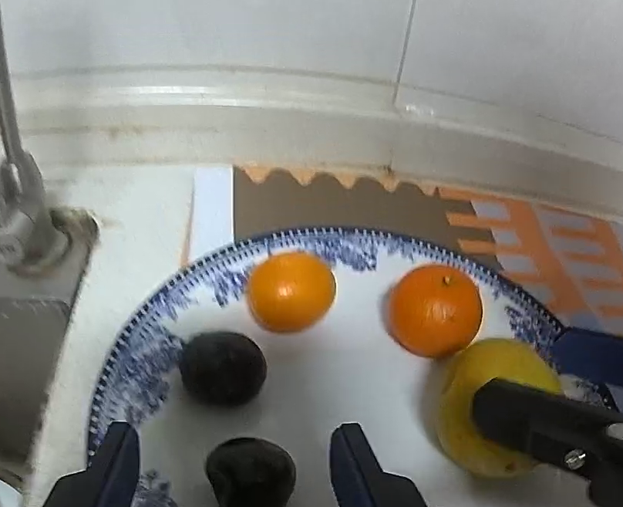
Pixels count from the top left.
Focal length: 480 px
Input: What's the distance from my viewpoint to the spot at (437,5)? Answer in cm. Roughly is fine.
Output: 27 cm.
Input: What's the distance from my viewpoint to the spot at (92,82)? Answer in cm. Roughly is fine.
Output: 26 cm.
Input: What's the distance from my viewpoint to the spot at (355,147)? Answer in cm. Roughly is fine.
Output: 31 cm.
